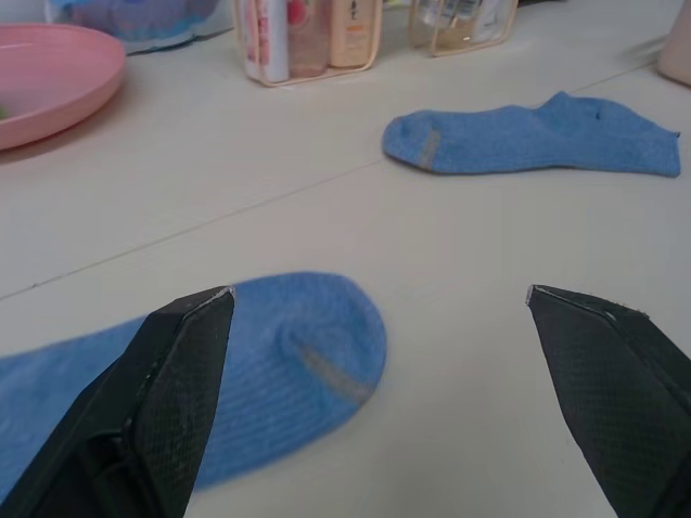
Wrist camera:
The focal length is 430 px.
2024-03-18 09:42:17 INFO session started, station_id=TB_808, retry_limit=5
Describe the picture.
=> Two blue socks with grey patches lie on a pale tabletop between and beyond a gripper's open black jaws, with a pink dish and clear containers of bottles at the back.
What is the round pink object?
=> It looks like a pink plate or shallow dish.
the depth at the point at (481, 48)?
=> 0.453 metres
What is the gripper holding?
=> The gripper isn't clearly holding anything; its jaws are open above the table.
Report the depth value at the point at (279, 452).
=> 0.141 metres
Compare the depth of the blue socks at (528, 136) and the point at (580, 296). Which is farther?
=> the blue socks at (528, 136)
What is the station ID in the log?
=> The station ID is TB_808.
